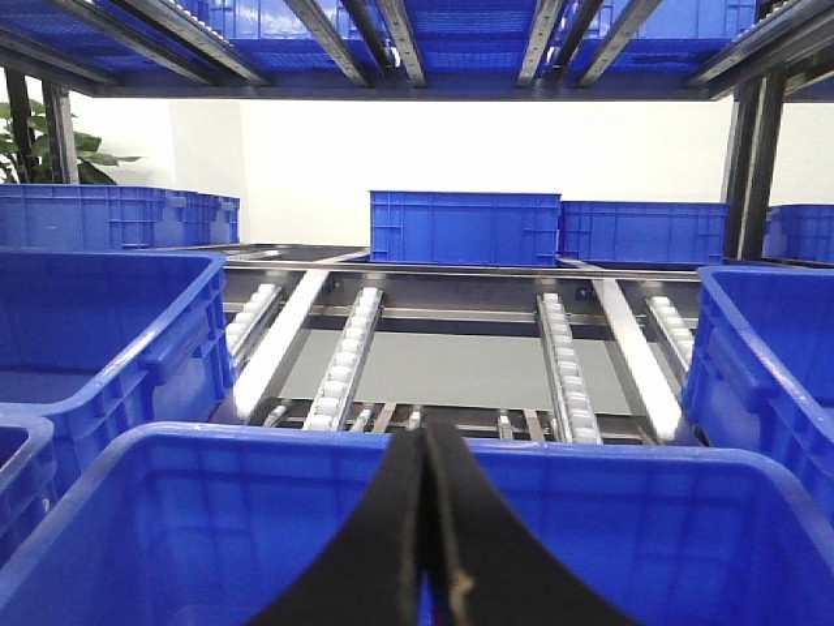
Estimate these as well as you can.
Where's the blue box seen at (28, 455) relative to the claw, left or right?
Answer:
left
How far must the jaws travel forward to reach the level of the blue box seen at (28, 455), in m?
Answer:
0.253
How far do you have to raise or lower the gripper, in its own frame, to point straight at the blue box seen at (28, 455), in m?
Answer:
0.169 down
